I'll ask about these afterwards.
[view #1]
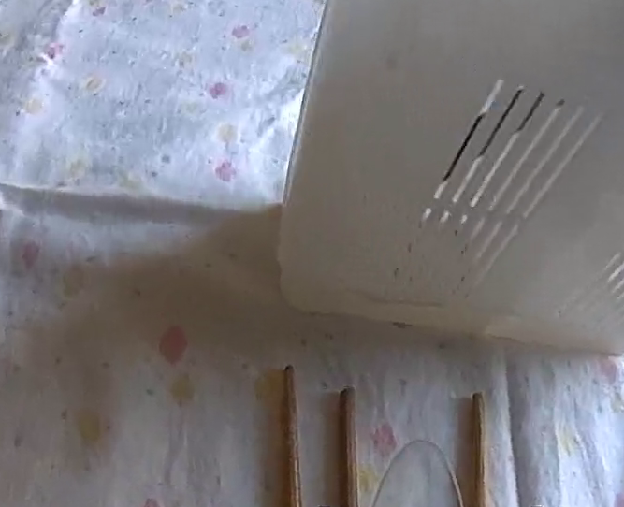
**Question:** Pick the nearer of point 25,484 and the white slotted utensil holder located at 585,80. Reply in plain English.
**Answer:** Going with the white slotted utensil holder located at 585,80.

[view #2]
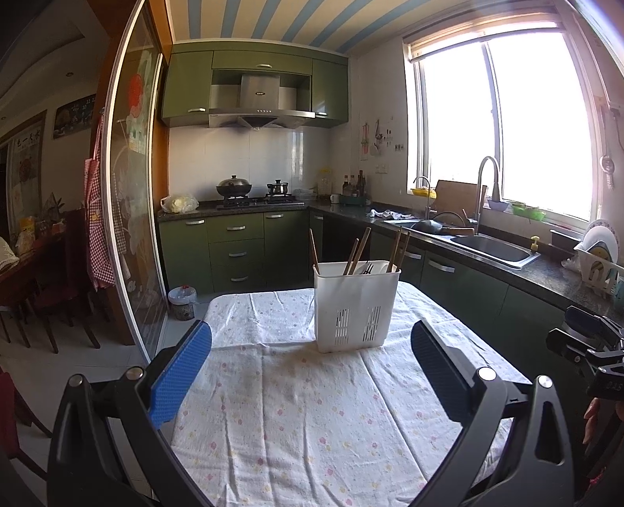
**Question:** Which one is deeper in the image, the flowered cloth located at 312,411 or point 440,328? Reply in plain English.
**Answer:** That's point 440,328.

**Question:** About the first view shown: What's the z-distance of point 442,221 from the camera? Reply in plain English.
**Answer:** 14 cm or so.

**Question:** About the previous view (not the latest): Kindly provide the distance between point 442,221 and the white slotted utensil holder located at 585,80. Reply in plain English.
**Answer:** ~5 cm

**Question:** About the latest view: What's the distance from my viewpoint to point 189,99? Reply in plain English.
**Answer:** Its depth is about 156 cm.

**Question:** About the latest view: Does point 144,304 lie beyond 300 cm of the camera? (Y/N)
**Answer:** N

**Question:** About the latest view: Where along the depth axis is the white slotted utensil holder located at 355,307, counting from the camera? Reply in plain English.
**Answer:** About 40 cm.

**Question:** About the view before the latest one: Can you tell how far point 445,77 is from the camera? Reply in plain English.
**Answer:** Roughly 10 cm from the viewpoint.

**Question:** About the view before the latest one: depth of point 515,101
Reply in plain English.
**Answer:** 10 cm from the camera.

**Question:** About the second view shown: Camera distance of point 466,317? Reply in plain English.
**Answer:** 75 cm.

